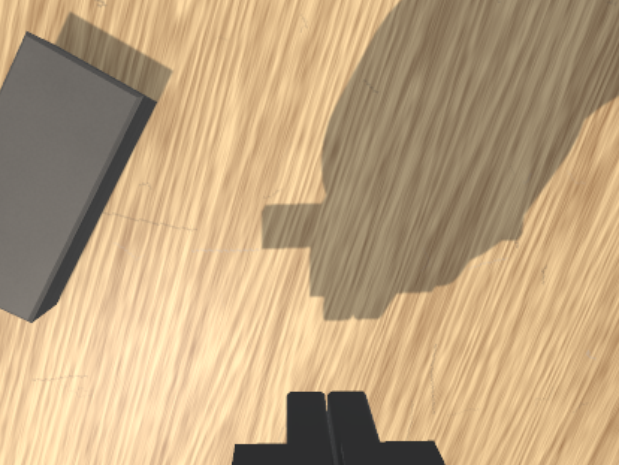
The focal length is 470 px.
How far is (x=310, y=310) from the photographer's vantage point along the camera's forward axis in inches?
6.77

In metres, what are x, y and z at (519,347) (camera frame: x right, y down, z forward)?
(0.080, 0.044, 0.182)

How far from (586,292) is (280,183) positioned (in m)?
0.123

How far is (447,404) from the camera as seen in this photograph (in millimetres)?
184

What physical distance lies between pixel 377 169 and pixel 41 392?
146 mm

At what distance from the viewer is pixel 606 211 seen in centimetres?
17.5

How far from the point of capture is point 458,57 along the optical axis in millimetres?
160

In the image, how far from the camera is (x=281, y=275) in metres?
0.169

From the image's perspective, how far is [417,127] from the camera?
16.3 cm

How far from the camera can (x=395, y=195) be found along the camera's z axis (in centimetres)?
16.7

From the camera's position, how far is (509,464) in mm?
191

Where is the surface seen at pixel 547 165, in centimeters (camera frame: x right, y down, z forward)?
(8.5, -2.4, 17.0)

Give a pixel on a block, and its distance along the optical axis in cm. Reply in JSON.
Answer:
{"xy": [36, 180], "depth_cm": 13.6}

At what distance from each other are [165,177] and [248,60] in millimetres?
48
